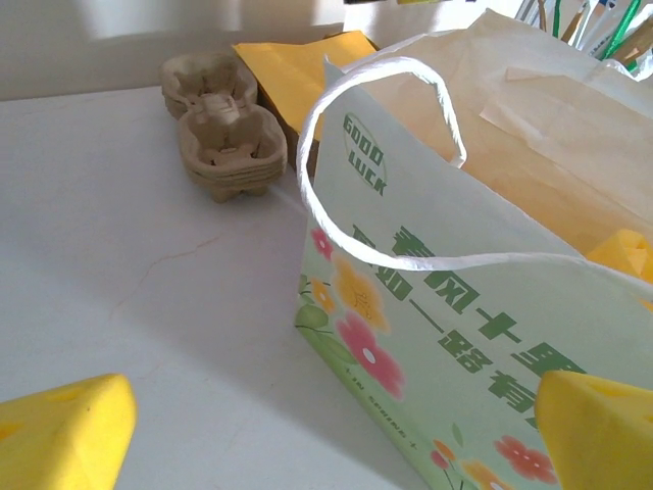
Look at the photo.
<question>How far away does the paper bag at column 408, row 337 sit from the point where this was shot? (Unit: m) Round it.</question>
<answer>0.21 meters</answer>
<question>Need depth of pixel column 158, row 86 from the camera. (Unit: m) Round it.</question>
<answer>0.59 meters</answer>
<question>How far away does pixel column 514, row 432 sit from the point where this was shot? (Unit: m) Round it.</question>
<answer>0.18 meters</answer>
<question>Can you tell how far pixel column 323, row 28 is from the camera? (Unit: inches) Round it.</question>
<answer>25 inches</answer>
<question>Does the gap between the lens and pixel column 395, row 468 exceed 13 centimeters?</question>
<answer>yep</answer>
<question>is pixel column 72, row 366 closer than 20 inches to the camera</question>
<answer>yep</answer>
